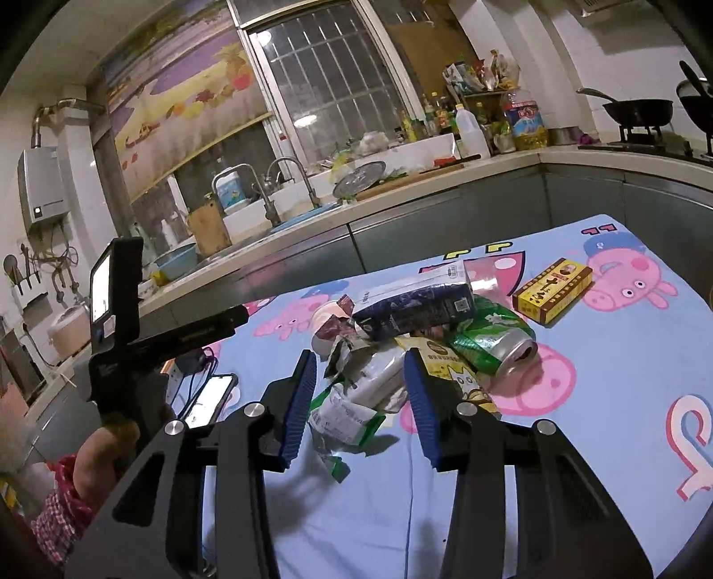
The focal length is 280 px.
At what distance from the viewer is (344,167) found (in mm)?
1245

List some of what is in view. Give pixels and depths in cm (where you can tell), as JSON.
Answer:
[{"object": "blue tabletop", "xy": [601, 445]}, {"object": "crinkly wrapper", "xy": [379, 382], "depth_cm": 26.9}]

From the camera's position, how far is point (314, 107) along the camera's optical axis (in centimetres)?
130.0

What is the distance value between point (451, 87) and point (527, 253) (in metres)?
1.127

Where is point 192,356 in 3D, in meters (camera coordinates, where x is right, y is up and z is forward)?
(-0.359, -0.143, 0.500)

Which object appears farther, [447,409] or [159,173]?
[159,173]

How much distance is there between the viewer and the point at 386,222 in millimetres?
839

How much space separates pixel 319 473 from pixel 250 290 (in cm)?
77.0

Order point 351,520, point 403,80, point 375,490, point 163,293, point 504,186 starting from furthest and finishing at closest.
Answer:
1. point 403,80
2. point 163,293
3. point 504,186
4. point 375,490
5. point 351,520

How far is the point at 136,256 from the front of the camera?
6.24 inches

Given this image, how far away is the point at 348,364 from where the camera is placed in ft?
0.920

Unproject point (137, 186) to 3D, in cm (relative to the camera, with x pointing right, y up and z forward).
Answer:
(-141.0, 66.3, 121.7)

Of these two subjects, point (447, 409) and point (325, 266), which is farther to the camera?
point (325, 266)

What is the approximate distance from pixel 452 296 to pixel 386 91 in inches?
62.19

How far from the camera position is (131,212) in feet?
4.175

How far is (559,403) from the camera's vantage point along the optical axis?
0.188m

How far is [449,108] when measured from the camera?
1174mm

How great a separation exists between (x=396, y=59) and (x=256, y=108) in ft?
2.655
